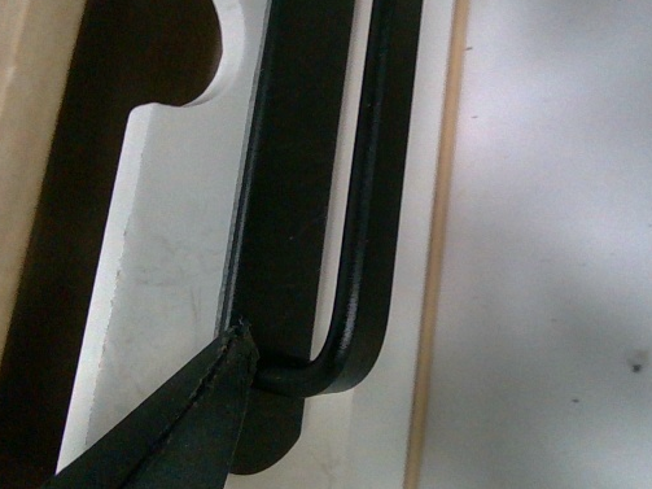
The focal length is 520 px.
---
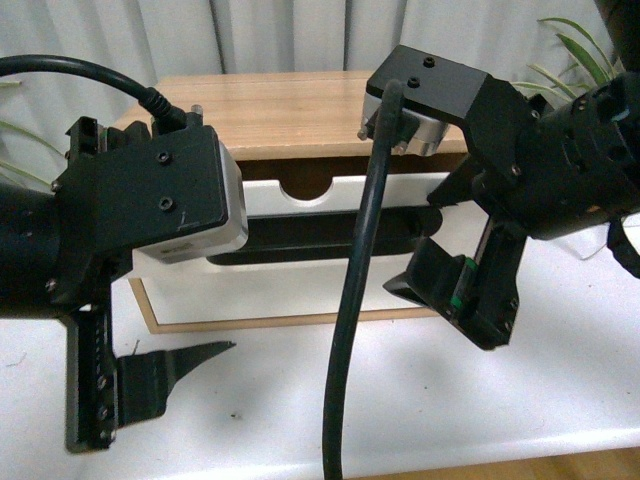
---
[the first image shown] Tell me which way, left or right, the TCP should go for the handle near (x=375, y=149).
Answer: Left.
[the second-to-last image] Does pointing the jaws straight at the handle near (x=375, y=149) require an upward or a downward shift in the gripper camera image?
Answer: Head up to aim at the handle near (x=375, y=149).
